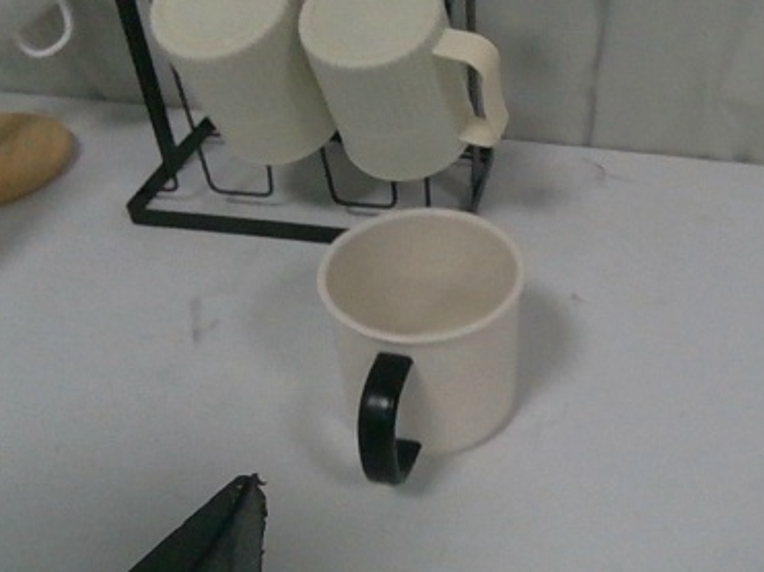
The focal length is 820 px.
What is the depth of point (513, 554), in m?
0.356
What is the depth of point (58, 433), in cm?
40.5
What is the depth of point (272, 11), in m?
0.411
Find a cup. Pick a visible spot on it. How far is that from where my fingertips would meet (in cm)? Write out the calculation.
Where the fingertips would meet: at (564, 479), depth ≈ 10.0 cm
Cup: at (419, 284), depth ≈ 43.3 cm
Ahead = object depth - fingertip depth = 43.3 - 10.0 = 33.3 cm
Right of the fingertips ≈ -5.0 cm
Down from the fingertips ≈ -2.8 cm
Distance = √(ahead² + right² + down²) = √(33.3² + (-5.0)² + (-2.8)²) = 33.8 cm
